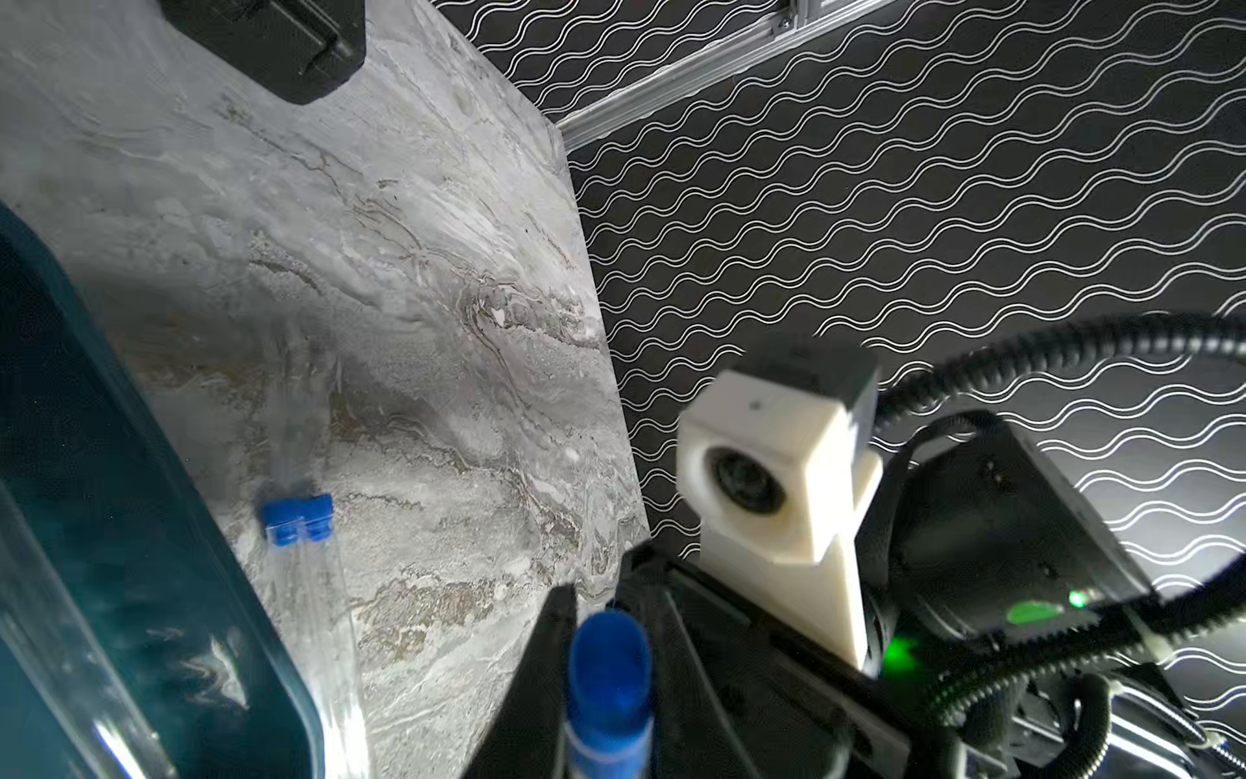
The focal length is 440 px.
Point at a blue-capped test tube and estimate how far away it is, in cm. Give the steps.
Pixel: (609, 675)
Opposite edges: (567, 693), (652, 693)
Span in the image = 652 - 567 = 85 px
Physical span ≈ 1.3 cm
Depth = focal length × physical span / span in the image = 440 × 1.3 / 85 = 6.7 cm
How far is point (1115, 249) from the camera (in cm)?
51.8
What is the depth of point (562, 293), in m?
0.580
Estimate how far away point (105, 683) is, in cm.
15.4
